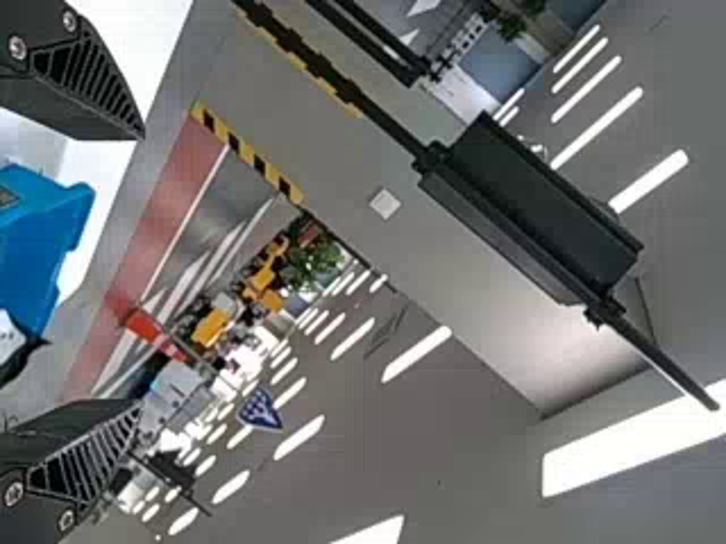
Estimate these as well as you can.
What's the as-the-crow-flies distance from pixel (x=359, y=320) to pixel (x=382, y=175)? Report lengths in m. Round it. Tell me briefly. approx 5.6 m
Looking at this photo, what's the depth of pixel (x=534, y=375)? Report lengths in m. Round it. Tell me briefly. Approximately 2.8 m.
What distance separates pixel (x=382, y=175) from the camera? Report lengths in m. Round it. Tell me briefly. Somewhere near 2.5 m.
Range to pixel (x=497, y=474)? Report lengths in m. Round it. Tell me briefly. Maybe 2.9 m.
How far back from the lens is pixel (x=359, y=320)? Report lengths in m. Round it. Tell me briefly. Estimated at 8.0 m.
